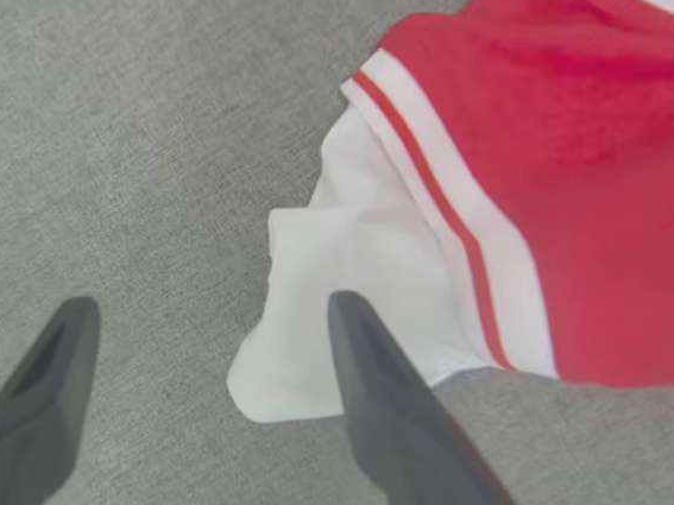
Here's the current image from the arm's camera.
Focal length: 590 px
1. How far into the scene is the point at [542, 406], counting from the camera? In centimeters, please. A rough figure will do. Format: JSON
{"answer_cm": 19}
2. Estimate the distance from the camera to the point at [604, 44]. In centimeters, please. A rough figure will do. Format: JSON
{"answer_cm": 17}
3. I'd like to know the distance between the point at [569, 446] and the point at [26, 27]. In centimeters, please. A rough figure will do. Format: JSON
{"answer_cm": 23}
4. How much distance lies between the point at [5, 90] and the point at [146, 276], point to point? In centimeters, please. A rough figure will do. Format: JSON
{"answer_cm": 8}
5. Estimate the true distance between the point at [542, 406] and the point at [1, 260]. In centimeters, please. A rough figure will do. Format: JSON
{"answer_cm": 18}
6. Has the point at [1, 260] got more than 8.7 centimetres of space between it and the camera? Format: JSON
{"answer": true}
